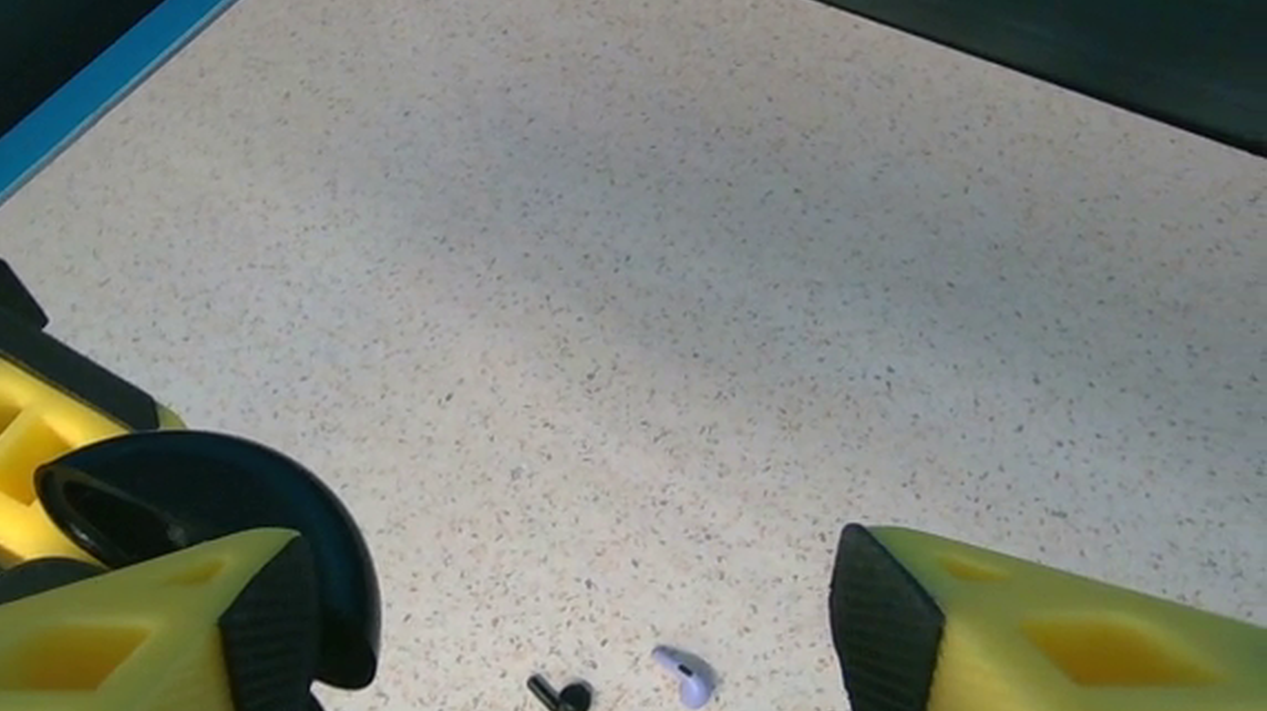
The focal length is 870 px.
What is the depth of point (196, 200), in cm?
62.9
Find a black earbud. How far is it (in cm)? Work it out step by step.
Position in the image: (559, 696)
Edges: (532, 693), (589, 702)
Span in pixels = sqrt((589 - 532)**2 + (702 - 693)**2) = 58 px
Real span ~ 2.8 cm
Depth = focal length * real span / span in pixels = 870 * 2.8 / 58 = 42.0 cm
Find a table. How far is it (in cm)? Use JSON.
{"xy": [625, 151], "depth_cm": 60.4}
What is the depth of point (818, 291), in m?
0.527
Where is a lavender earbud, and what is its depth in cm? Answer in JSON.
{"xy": [685, 672], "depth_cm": 41.1}
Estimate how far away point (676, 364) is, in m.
0.512
